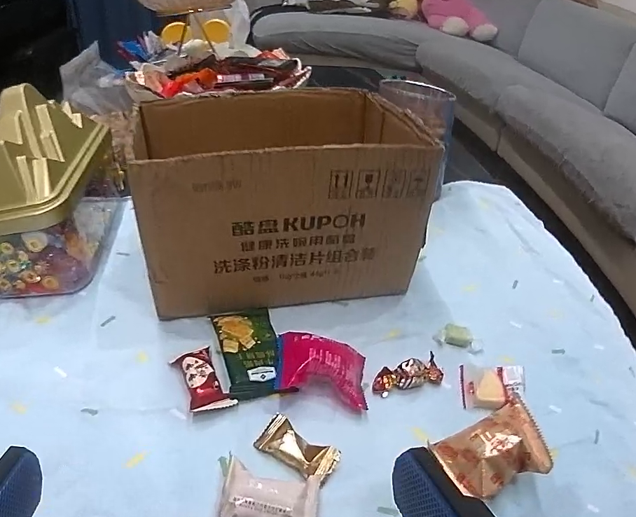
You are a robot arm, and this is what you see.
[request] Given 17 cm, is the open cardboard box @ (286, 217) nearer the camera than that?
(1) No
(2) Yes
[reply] (1)
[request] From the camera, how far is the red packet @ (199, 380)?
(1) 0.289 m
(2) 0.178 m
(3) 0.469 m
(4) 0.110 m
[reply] (1)
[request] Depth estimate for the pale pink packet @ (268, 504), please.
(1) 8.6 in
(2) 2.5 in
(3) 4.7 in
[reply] (1)
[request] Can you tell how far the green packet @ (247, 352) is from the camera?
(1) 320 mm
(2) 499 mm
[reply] (1)
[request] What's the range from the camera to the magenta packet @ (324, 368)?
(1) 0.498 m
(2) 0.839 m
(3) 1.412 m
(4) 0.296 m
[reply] (4)
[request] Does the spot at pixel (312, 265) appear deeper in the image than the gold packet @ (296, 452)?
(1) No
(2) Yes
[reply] (2)
